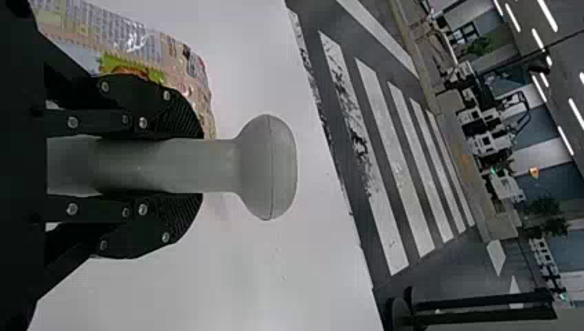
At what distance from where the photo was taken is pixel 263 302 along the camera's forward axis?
0.349 m

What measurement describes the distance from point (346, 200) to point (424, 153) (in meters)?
2.707

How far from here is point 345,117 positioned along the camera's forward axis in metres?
2.615

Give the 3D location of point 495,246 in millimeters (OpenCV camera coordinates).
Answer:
(4242, 1754, 6342)

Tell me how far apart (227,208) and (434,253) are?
3.357 metres

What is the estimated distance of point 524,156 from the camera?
12591mm

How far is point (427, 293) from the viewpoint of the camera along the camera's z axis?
2666mm

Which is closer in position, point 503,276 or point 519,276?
point 503,276

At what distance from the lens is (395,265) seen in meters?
2.378

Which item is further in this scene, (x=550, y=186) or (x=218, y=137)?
(x=550, y=186)

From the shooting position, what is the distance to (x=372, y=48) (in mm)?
4139

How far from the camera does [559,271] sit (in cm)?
1131.3

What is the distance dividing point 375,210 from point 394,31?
4.813m

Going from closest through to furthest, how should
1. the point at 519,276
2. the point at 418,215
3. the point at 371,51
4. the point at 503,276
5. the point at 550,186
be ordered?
the point at 418,215
the point at 371,51
the point at 503,276
the point at 519,276
the point at 550,186

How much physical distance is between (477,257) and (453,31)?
12.574m

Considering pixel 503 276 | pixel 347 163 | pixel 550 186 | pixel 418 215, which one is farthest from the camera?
pixel 550 186

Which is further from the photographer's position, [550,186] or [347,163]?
[550,186]

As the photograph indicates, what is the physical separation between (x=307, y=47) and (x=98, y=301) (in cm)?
255.6

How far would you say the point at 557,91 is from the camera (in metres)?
9.211

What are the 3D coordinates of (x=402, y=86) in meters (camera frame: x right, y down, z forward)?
(1.710, -1.256, 4.808)

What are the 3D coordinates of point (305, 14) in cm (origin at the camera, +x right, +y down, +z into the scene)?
(7.7, -137.1, 273.0)

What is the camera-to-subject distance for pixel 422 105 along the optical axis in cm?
547.0

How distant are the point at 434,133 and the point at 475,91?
14.315ft
